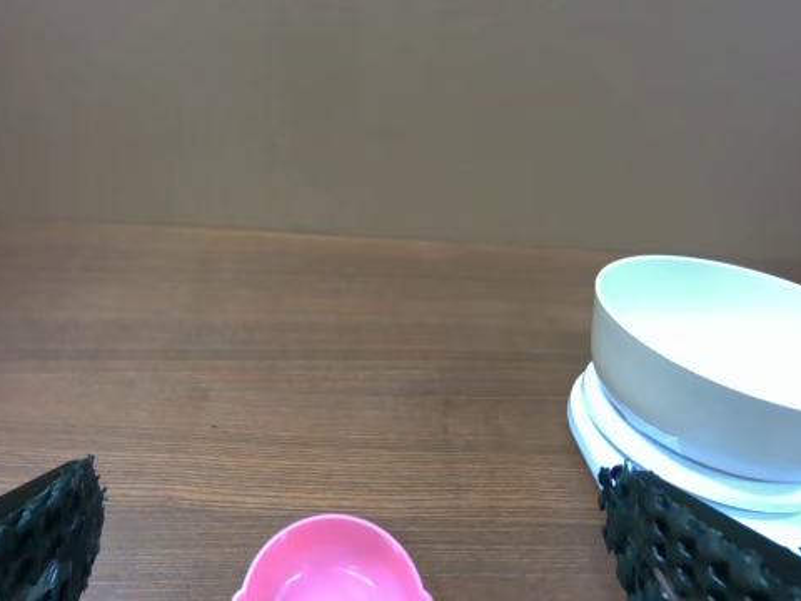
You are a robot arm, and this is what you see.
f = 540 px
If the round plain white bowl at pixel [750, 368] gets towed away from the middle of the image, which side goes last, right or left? left
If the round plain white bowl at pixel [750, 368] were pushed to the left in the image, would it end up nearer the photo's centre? yes
